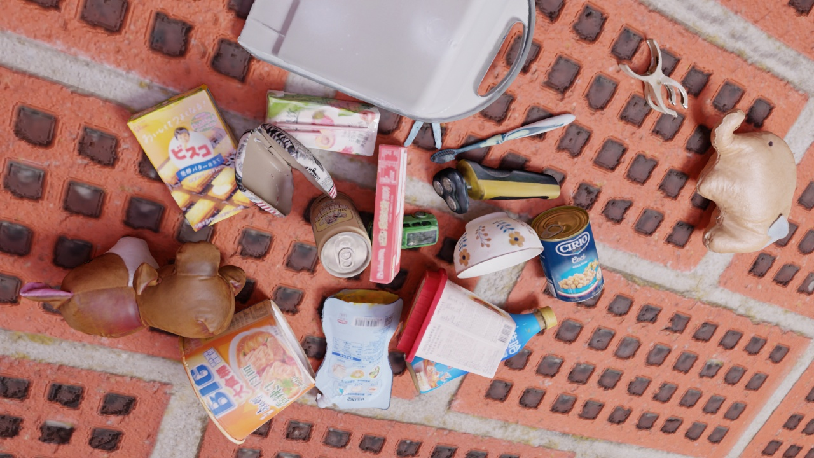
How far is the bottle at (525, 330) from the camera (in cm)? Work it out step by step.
Opposite edges: (412, 380), (555, 315)
True size ≈ 22.0 cm
Apparent size = √((555 - 412)² + (380 - 315)²) = 157 px
Focal length ≈ 580 px
Depth = focal length · true size / apparent size = 580 · 22.0 / 157 = 81.3 cm
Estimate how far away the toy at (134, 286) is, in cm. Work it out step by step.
Opposite edges: (24, 285), (242, 288)
True size ≈ 24.0 cm
Apparent size = √((242 - 24)² + (288 - 285)²) = 218 px
Depth = focal length · true size / apparent size = 580 · 24.0 / 218 = 63.9 cm
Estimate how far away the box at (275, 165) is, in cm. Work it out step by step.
Opposite edges: (261, 124), (335, 198)
True size ≈ 10.9 cm
Apparent size = √((335 - 261)² + (198 - 124)²) = 105 px
Depth = focal length · true size / apparent size = 580 · 10.9 / 105 = 60.2 cm
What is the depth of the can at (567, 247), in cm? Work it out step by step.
Opposite edges: (557, 206), (581, 302)
True size ≈ 13.2 cm
Apparent size = √((581 - 557)² + (302 - 206)²) = 99 px
Depth = focal length · true size / apparent size = 580 · 13.2 / 99 = 77.3 cm
